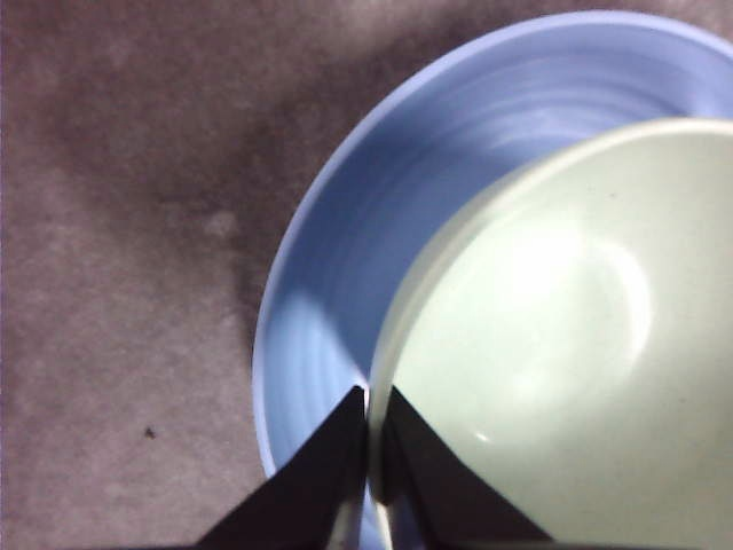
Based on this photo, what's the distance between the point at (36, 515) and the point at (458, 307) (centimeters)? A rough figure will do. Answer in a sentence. From the point at (36, 515) to the point at (458, 307) it is 15 centimetres.
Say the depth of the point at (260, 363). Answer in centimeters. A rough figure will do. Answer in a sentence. From where the picture was taken, the point at (260, 363) is about 15 centimetres away.
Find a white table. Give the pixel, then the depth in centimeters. I'd need a view that shows the white table, and this one doesn't.
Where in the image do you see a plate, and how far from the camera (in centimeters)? (344, 252), 16 centimetres
